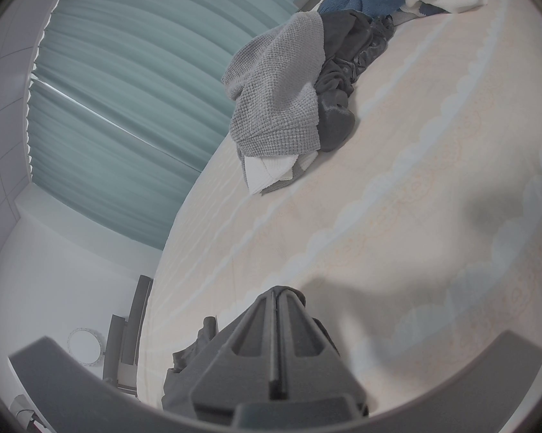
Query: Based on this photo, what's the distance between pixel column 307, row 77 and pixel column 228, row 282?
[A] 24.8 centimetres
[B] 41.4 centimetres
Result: A
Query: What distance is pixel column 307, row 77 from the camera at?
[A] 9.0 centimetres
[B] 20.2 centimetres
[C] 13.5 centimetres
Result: C
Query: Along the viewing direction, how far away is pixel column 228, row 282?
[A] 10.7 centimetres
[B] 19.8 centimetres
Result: B
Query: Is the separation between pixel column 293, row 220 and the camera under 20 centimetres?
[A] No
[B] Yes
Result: B
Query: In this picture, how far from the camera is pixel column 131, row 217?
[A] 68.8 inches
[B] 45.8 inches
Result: A
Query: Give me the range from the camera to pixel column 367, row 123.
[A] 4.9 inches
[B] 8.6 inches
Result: A
